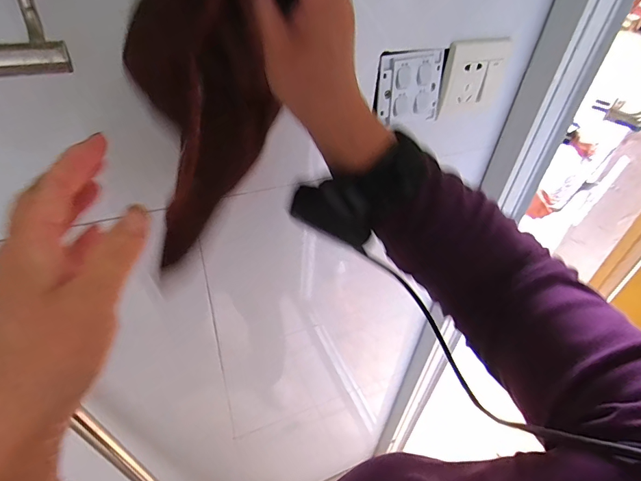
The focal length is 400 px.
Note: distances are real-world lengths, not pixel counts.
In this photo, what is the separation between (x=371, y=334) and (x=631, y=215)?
1.064 metres

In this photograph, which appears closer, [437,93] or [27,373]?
[27,373]

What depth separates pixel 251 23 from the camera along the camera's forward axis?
215 millimetres

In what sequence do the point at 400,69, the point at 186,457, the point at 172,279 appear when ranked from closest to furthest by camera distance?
1. the point at 172,279
2. the point at 400,69
3. the point at 186,457

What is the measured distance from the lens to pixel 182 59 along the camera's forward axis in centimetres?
22.3

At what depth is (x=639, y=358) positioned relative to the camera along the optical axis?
221 millimetres

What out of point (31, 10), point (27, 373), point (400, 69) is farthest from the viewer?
point (400, 69)

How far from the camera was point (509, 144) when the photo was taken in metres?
0.573

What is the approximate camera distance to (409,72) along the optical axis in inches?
17.04

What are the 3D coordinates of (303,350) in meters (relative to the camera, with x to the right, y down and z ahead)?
(-0.071, 0.447, 1.631)

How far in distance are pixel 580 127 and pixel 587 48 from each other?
0.973 m

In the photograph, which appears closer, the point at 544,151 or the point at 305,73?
the point at 305,73

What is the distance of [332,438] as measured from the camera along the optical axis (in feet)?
4.523

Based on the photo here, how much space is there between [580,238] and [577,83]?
1.198 metres

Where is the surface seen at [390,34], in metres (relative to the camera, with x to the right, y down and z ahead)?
(0.180, -0.533, 1.040)

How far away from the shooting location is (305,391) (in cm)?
151.2

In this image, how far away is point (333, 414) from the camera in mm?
1456

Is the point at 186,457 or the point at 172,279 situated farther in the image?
the point at 186,457

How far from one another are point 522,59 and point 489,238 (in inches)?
13.49

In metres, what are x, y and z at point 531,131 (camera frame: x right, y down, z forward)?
(0.294, -0.151, 0.558)

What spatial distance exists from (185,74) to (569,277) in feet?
0.950

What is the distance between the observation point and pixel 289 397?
1.470 m

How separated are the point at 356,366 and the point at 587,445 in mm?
1530
